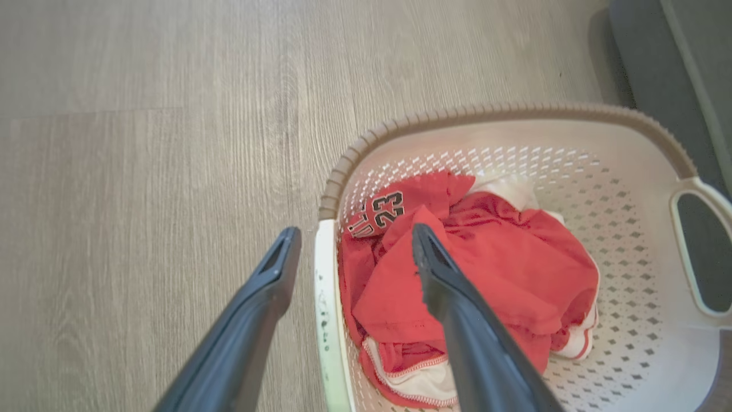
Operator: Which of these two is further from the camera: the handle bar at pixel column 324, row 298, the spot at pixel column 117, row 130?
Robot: The spot at pixel column 117, row 130
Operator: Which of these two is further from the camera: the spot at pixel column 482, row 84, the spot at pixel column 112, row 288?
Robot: The spot at pixel column 482, row 84
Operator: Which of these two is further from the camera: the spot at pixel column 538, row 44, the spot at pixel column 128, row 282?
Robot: The spot at pixel column 538, row 44
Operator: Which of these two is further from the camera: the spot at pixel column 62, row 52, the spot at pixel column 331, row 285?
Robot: The spot at pixel column 62, row 52
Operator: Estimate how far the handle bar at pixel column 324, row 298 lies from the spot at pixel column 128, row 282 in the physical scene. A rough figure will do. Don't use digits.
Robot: Twenty-four centimetres
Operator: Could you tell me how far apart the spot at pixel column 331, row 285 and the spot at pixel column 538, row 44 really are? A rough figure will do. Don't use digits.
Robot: Fifty-one centimetres
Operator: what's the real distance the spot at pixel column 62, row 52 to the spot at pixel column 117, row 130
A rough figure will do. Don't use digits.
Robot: Fourteen centimetres
